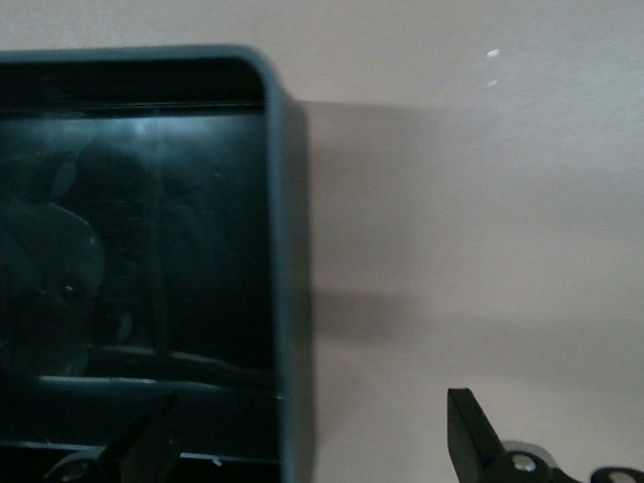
Of pixel [318, 429] and pixel [394, 171], the more distant from the viewpoint is pixel [318, 429].
The distance from the camera to pixel [218, 354] is 27.7 centimetres.
The estimated depth of pixel [176, 70] from the camera is 15.0 centimetres.
Along the camera's viewing axis, pixel [133, 412] is 28.8 centimetres out.
Of pixel [467, 449] and pixel [239, 381], the one sitting further away is pixel [239, 381].
